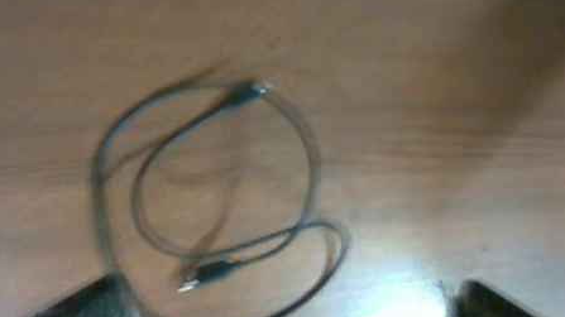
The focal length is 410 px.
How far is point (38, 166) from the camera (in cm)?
27.0
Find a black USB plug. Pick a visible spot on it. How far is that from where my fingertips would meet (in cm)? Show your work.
Where the fingertips would meet: at (297, 298), depth ≈ 9.5 cm
Black USB plug: at (209, 273), depth ≈ 31.0 cm
Ahead = object depth - fingertip depth = 31.0 - 9.5 = 21.5 cm
Right of the fingertips ≈ -6.9 cm
Down from the fingertips ≈ 5.7 cm
Straight-line distance = √(ahead² + right² + down²) = √(21.5² + (-6.9)² + 5.7²) = 23.3 cm
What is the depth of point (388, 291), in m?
0.362
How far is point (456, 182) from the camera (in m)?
0.377
